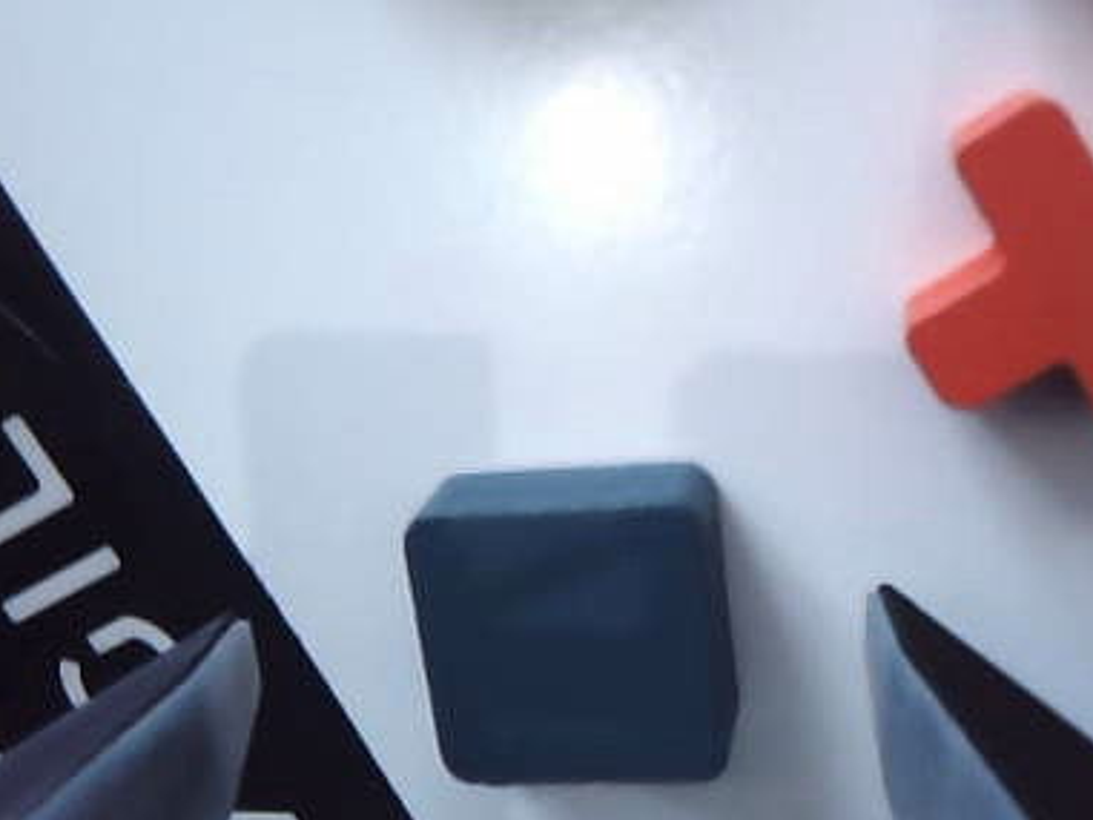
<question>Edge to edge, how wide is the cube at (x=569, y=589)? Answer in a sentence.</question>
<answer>The physical width of the cube at (x=569, y=589) comes out to 3.2 centimetres.</answer>
